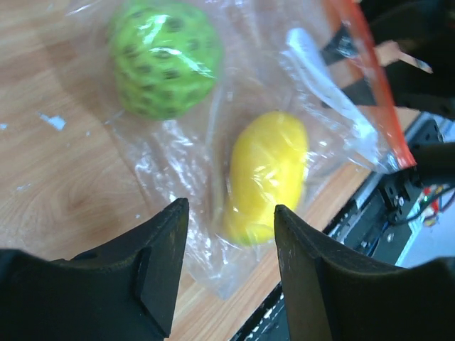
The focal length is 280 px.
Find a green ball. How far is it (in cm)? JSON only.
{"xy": [166, 50], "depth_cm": 15.8}
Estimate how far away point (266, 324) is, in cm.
26.7
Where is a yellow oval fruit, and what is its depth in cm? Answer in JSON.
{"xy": [271, 149], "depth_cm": 21.7}
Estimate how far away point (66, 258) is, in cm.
18.4
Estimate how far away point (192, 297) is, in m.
0.229
